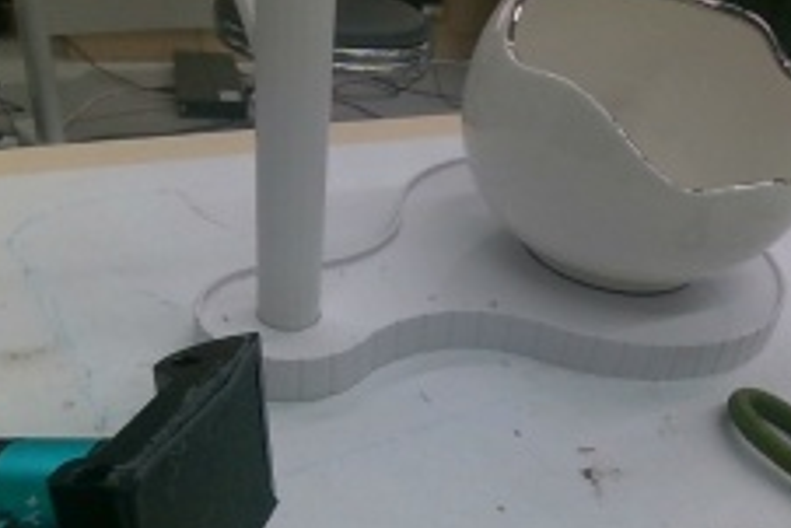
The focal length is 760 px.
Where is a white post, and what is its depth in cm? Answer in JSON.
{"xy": [292, 36], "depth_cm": 19.4}
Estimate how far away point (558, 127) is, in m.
0.240
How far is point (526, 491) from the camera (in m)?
0.220
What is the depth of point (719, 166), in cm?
31.6
